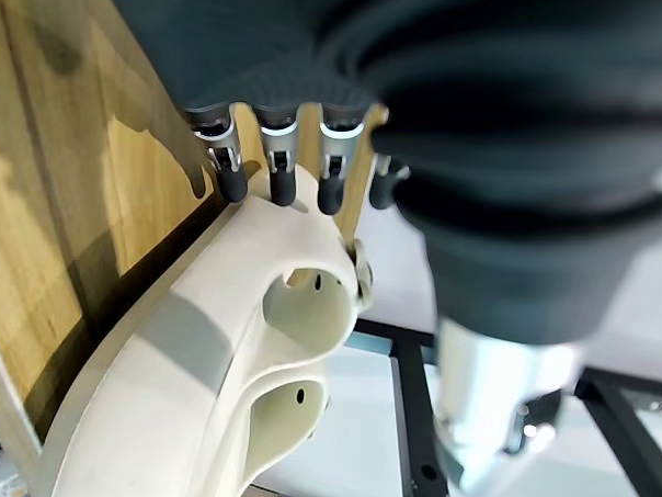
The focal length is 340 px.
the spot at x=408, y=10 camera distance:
47 mm
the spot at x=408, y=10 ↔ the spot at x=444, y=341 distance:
65 mm
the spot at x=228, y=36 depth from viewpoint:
58 mm
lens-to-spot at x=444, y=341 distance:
79 mm
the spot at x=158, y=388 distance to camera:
80 mm
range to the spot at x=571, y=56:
39 mm
